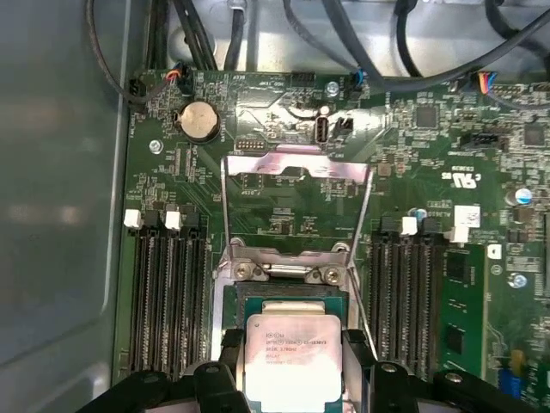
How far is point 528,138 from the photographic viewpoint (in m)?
0.181

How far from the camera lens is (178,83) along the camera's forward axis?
175 millimetres

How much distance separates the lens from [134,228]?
17.0 centimetres

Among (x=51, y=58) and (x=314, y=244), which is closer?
(x=51, y=58)

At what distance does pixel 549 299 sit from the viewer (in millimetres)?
176

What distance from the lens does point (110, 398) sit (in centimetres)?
9.5

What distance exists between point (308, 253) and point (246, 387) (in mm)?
70

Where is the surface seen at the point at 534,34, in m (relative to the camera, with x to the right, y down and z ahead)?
(0.139, -0.093, 0.179)

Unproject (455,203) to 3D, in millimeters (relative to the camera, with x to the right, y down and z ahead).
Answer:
(97, -4, 180)

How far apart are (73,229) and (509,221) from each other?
21.4cm

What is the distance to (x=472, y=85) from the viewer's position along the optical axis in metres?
0.174

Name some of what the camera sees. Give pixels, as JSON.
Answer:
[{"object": "cpu cover", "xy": [296, 164]}]

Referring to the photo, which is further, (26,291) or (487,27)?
(487,27)

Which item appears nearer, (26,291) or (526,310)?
(26,291)

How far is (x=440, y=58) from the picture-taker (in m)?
0.199

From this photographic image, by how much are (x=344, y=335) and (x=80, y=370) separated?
0.122 metres

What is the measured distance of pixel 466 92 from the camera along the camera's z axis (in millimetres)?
185

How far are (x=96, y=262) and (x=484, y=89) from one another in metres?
0.209
